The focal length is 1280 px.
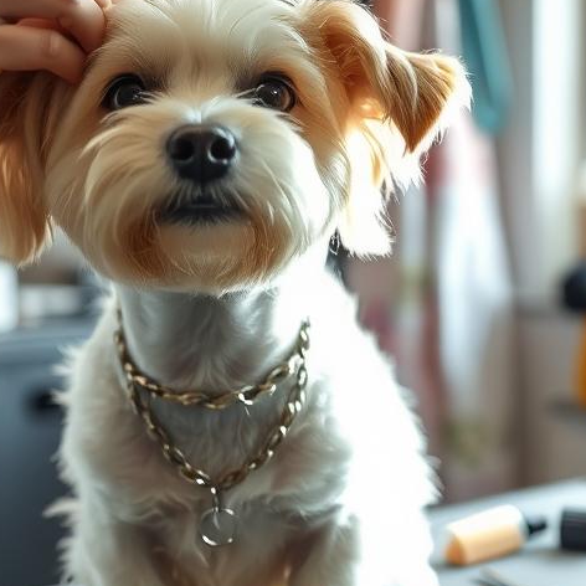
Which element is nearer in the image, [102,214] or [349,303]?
[102,214]

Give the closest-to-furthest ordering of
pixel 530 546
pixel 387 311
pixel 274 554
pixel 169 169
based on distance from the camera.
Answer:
pixel 169 169 → pixel 274 554 → pixel 530 546 → pixel 387 311

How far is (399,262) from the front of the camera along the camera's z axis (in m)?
2.59

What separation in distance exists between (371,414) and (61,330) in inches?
59.0

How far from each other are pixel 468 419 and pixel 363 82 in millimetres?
1764

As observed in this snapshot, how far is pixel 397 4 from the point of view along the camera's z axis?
2498 millimetres

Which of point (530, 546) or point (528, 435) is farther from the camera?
point (528, 435)

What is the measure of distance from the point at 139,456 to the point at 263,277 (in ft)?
0.54

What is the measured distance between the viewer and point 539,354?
9.01ft

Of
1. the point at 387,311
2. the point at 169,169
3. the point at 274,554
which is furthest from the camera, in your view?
the point at 387,311

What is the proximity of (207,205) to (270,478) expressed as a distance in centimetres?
21

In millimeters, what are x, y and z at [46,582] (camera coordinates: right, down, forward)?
(-462, 544, 2368)

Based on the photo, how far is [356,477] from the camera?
3.06ft

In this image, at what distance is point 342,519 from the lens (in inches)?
36.3

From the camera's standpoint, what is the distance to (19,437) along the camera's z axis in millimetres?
2308

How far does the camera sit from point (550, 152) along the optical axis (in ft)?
9.05

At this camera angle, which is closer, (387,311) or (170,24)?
(170,24)

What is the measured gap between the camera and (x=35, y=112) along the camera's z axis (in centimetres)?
88

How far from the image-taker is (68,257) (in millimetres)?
2992

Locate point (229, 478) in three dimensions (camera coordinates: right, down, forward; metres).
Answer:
(-0.04, 0.13, 0.89)

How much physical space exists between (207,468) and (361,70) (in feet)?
0.99

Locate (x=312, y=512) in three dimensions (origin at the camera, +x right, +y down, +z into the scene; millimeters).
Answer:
(14, 156, 912)

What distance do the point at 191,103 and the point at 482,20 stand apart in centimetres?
181
